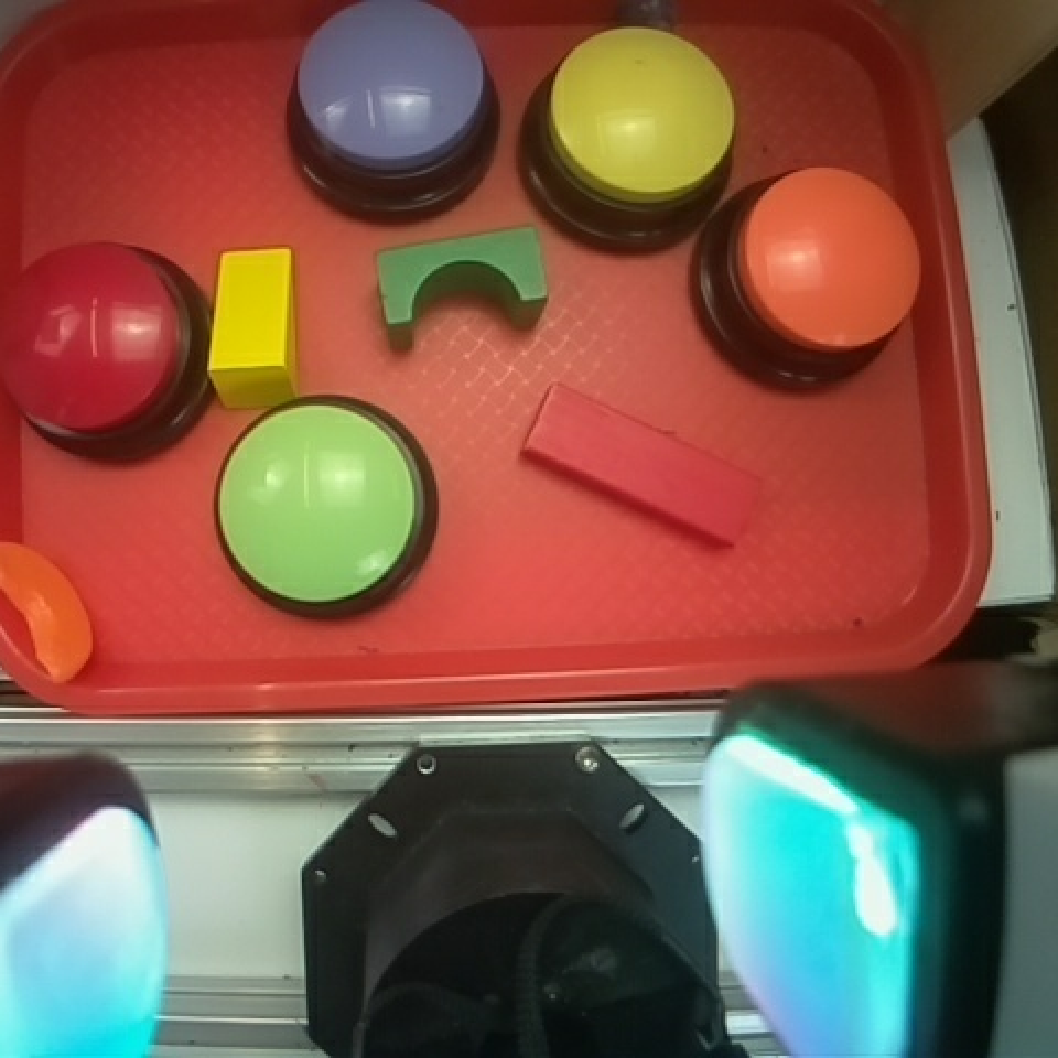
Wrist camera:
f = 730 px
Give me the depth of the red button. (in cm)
26.1
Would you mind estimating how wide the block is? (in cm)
3.0
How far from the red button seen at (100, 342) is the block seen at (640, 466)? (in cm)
20.6
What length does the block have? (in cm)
9.2
